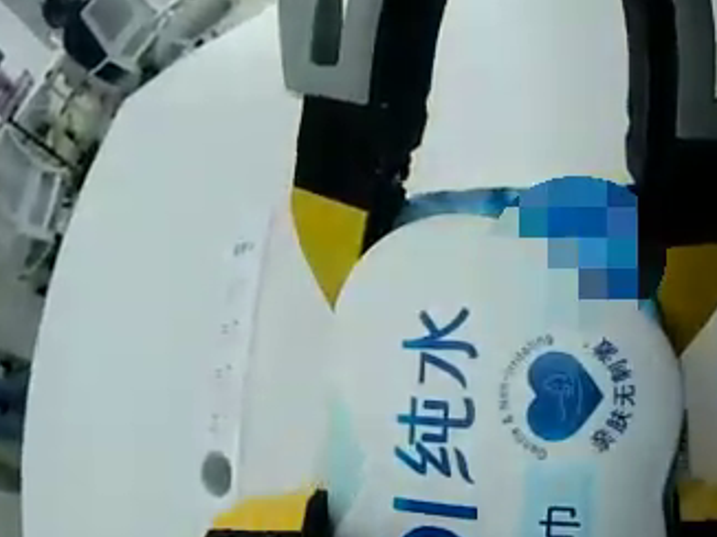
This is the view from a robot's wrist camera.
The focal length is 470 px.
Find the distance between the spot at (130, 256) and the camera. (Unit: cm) 59.0 centimetres
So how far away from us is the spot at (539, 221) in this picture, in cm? 9.4 centimetres
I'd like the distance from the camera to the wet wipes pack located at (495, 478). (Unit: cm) 7.8 centimetres
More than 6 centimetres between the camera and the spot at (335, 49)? Yes
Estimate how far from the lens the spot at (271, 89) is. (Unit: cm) 56.6 centimetres
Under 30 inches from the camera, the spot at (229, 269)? Yes
